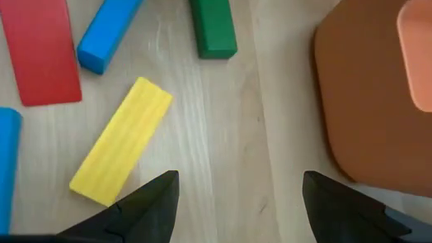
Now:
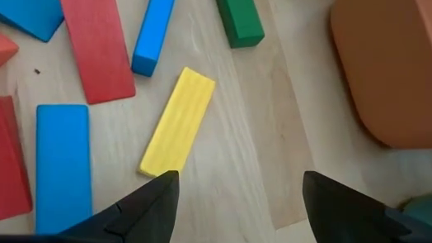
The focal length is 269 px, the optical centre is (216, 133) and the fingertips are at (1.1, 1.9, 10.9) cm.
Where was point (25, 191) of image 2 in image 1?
out of view
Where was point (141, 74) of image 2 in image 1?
[90, 70]
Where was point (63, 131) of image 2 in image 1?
out of view
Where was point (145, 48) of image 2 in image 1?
[95, 44]
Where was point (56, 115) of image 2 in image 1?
out of view
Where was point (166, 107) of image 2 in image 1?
[111, 119]
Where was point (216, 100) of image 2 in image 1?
[173, 114]
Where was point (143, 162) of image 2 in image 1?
[73, 181]
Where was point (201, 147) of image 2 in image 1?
[149, 165]
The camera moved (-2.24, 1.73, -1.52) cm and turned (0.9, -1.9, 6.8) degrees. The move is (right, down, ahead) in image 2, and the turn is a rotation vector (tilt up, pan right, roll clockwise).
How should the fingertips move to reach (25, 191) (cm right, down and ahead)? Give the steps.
In image 1: out of view, so can't triangulate
Depth by eye ~ 13.4 cm
Right of the camera ~ -9.7 cm
Down from the camera ~ 2.9 cm
Offset = (right, down, depth) - fingertips = (-9.7, 2.9, 13.4) - (1.1, 1.9, 10.9) = (-10.8, 1.0, 2.5) cm
Would closing now pinch that exact spot? no
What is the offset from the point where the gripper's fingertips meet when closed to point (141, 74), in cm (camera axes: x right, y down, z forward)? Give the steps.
In image 1: (90, 70)
Lens distortion: small
With the camera's turn undone = (90, 70) rotated by (-0.9, 1.9, -6.8) degrees = (95, 90)
Disparity in x = 95 - 141 = -46 px
Pixels from centre = 95 - 216 = -121 px
Depth = (focal length * move right - pixels from centre * move ahead) / disparity = (269 * (-2.24) - (-121) * (-1.52)) / (-46) = (-602.56 - 183.92) / (-46) = -786.48 / (-46) = 17.1 cm
Right of the camera = (x - centre x) * depth / focal length = (141 - 216) * 17.1 / 269 = -4.8 cm
Down from the camera = (y - centre y) * depth / focal length = (74 - 133) * 17.1 / 269 = -3.8 cm
Offset = (right, down, depth) - fingertips = (-4.8, -3.8, 17.1) - (1.1, 1.9, 10.9) = (-5.9, -5.7, 6.2) cm
Would closing now pinch that exact spot? no
